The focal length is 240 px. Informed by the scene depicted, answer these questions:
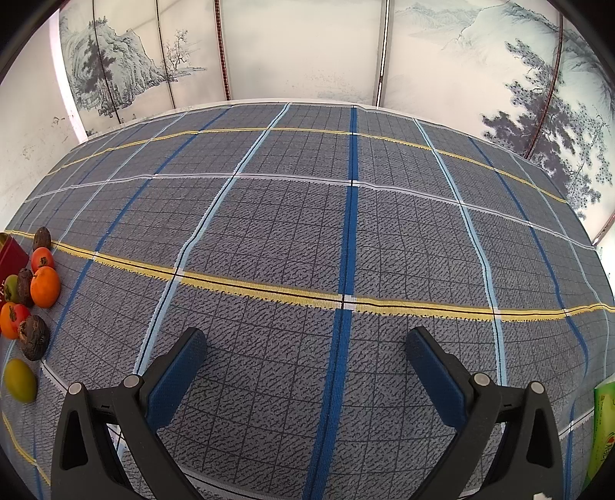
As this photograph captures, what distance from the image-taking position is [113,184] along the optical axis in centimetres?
21.1

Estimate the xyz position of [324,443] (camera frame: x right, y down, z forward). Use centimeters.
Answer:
(0.8, 8.1, 8.3)

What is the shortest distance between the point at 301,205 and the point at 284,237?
0.107 ft

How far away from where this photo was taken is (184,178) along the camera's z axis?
19.9cm

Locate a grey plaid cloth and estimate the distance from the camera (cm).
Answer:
(346, 231), 15.5 cm

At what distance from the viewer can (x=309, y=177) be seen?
0.631 ft

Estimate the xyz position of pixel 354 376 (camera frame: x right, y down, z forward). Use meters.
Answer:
(0.023, 0.055, 0.102)

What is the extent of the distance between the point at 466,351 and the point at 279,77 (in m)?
0.787

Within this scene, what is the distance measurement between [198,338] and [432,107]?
743 millimetres

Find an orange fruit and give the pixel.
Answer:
(45, 287)

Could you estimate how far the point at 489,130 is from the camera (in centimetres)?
44.0

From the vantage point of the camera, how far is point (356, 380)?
101mm

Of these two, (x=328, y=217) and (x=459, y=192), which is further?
(x=459, y=192)

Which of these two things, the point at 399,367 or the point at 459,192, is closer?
the point at 399,367

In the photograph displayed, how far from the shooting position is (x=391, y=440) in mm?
82

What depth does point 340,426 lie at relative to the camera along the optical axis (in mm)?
88

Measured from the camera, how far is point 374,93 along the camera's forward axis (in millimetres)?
547

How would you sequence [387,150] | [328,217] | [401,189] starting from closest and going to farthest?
1. [328,217]
2. [401,189]
3. [387,150]

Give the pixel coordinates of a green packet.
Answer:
(605, 427)

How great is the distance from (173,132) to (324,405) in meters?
0.389
